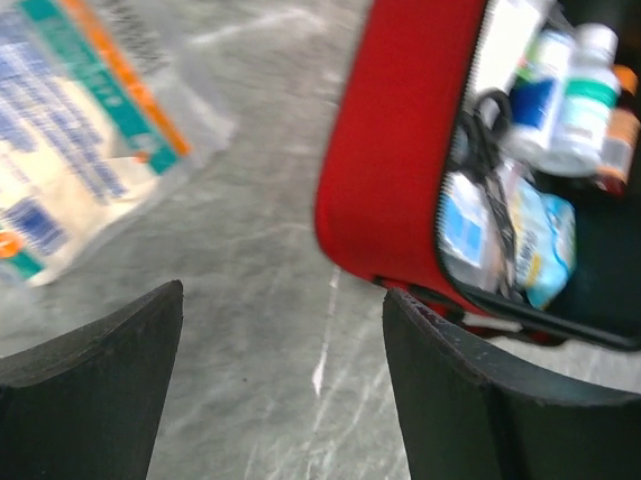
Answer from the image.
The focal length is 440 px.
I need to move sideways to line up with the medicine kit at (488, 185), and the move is 12.2 cm right.
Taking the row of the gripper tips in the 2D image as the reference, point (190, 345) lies below it.
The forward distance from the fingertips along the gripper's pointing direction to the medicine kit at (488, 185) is 11.9 cm.
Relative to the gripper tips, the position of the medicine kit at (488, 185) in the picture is higher.
